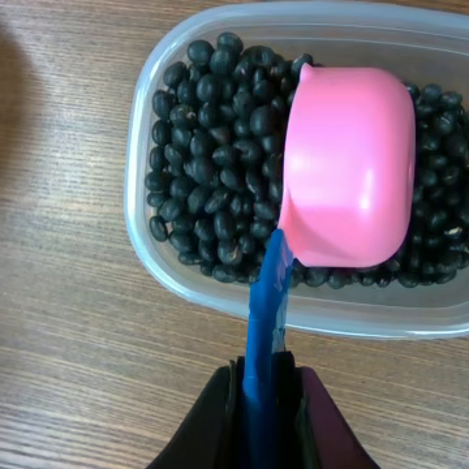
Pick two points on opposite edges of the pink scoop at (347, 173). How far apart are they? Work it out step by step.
True size ≈ 6.7 cm
Edges: (341, 266), (356, 67)
Size in the image = √((356 − 341)² + (266 − 67)²) = 200 px
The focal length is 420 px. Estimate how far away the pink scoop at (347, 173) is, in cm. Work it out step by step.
Distance = focal length × true size ÷ size in the image = 420 × 6.7 ÷ 200 = 14.1 cm
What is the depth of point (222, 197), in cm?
16.5
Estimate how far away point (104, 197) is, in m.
0.243
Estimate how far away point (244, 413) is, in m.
0.075
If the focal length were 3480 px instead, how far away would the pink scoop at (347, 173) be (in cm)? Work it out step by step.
Distance = focal length × true size ÷ size in the image = 3480 × 6.7 ÷ 200 = 116.6 cm
